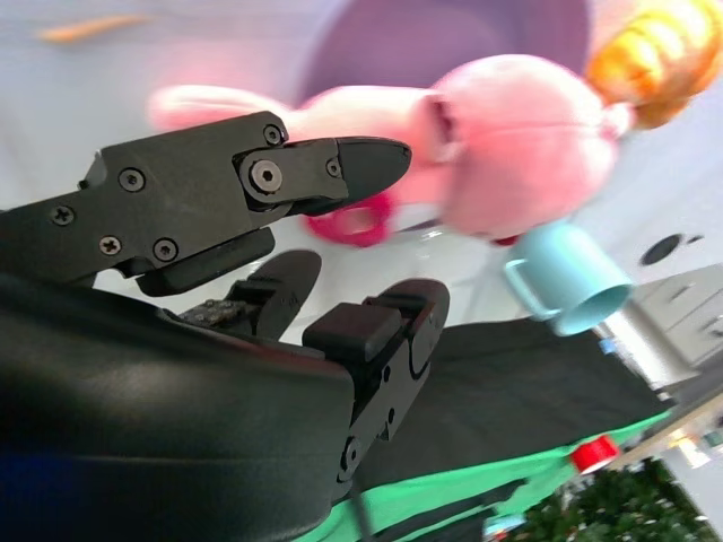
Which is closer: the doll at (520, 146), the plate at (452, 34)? The doll, I think.
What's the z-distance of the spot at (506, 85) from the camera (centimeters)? That's 20.8 cm.
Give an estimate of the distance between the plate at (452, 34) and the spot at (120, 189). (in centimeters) Roughly 24.9 cm.
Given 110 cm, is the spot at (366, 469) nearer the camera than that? Yes.
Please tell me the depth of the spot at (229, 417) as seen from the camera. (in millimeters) Looks like 66 mm.
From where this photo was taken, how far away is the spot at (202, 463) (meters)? Looks like 0.063 m.
